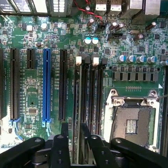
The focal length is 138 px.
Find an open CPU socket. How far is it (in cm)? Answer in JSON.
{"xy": [132, 120], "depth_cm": 18.6}
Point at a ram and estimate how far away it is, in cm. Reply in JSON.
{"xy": [79, 102], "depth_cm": 18.2}
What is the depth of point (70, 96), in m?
0.182
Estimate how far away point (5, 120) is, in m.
0.182
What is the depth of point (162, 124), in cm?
19.0
